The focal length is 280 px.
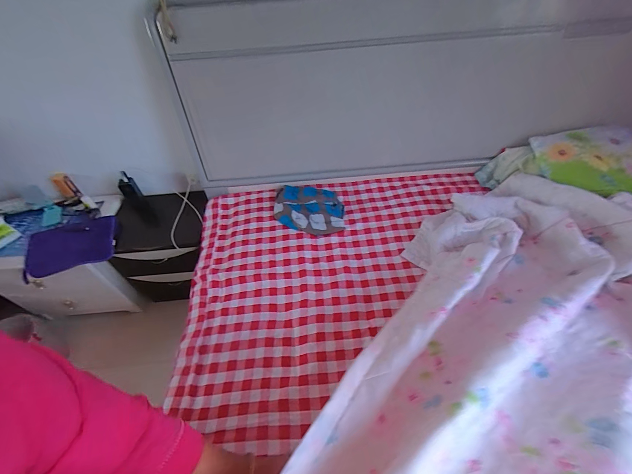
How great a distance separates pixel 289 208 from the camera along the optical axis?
40.93 inches

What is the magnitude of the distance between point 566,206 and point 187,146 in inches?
54.55

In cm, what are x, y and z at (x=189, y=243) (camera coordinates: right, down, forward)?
(-48.7, 2.7, 107.4)

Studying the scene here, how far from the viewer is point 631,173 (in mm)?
882

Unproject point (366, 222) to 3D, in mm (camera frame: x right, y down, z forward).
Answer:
(182, -54, 1015)

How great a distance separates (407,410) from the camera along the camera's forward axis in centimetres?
48.9

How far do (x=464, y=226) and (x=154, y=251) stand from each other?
110.9cm

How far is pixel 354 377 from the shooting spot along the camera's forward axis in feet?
1.516

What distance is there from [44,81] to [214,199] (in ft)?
2.415

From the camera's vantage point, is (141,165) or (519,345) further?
(141,165)

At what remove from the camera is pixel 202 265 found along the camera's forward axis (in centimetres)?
96.0

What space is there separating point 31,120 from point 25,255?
0.549 metres

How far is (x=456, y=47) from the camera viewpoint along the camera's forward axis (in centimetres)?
90.1

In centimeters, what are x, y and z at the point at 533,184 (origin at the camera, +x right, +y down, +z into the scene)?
(71.9, -17.2, 92.6)

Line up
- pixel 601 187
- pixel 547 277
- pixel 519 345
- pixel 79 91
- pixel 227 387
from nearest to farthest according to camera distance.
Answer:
pixel 519 345
pixel 227 387
pixel 547 277
pixel 601 187
pixel 79 91

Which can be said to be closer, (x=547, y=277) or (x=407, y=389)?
(x=407, y=389)

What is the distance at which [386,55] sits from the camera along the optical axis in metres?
0.950

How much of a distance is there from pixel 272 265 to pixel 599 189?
1061 millimetres

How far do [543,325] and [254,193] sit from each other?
0.975 m

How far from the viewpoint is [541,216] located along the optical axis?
0.866 m

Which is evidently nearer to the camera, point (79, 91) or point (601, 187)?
point (601, 187)

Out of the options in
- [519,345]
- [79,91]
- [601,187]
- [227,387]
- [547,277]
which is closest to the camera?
[519,345]

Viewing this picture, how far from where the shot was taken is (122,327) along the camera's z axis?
1.369 m
